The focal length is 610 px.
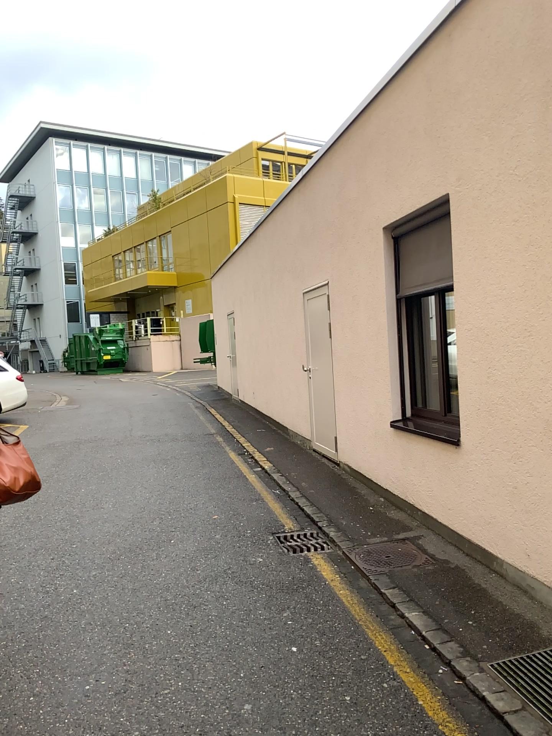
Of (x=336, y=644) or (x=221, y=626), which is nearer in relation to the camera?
(x=336, y=644)

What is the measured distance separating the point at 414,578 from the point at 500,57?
3167 mm

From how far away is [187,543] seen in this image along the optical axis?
4781 mm

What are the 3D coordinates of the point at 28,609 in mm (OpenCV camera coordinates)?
(-1463, 1484, 3633)

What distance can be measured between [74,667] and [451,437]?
2.77 meters

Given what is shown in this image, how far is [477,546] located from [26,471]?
2.93m

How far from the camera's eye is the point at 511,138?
3.40m

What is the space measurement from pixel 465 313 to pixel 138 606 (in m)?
2.76

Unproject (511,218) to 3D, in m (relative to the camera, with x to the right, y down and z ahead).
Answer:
(1.34, -0.80, 3.46)

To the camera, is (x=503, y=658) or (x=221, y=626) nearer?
(x=503, y=658)

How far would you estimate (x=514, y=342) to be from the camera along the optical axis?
11.6 feet

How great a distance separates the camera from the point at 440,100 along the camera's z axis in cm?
420

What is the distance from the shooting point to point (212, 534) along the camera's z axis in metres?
4.99

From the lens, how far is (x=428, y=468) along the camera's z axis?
15.5ft

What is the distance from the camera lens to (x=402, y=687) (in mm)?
2791

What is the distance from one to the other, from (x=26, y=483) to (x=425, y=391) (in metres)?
3.03

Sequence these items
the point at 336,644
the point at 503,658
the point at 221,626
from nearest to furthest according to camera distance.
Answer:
1. the point at 503,658
2. the point at 336,644
3. the point at 221,626

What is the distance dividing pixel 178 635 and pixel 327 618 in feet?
2.75

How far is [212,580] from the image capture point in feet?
13.2

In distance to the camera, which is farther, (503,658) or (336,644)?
(336,644)

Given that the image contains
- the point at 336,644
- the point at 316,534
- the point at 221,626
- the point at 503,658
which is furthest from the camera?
the point at 316,534

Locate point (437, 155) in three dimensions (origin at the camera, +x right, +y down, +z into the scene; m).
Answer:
(1.14, -1.43, 4.28)

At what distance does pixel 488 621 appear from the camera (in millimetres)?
3293
